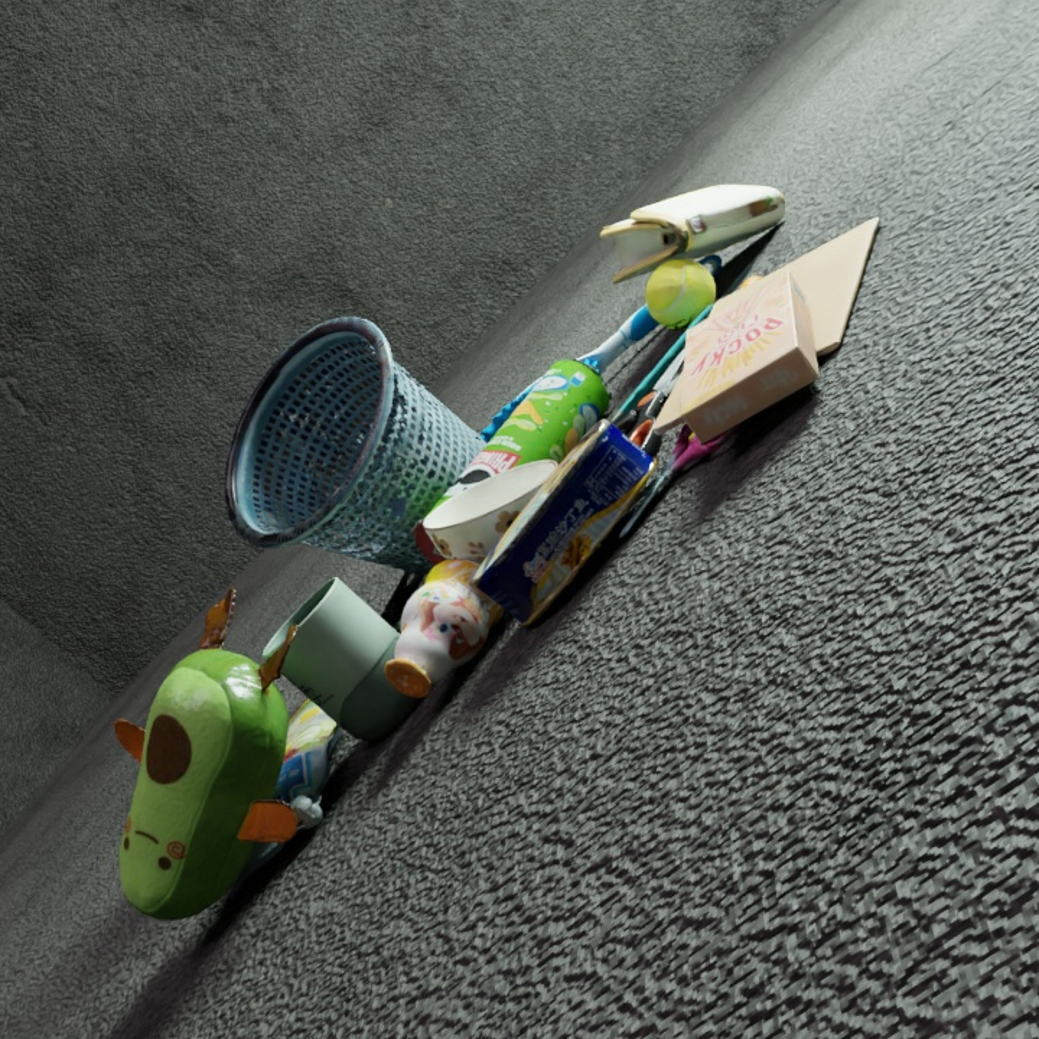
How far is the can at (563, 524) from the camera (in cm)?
91.2
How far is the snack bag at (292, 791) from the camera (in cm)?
102.7
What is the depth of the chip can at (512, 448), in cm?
120.7
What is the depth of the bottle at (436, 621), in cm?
95.3
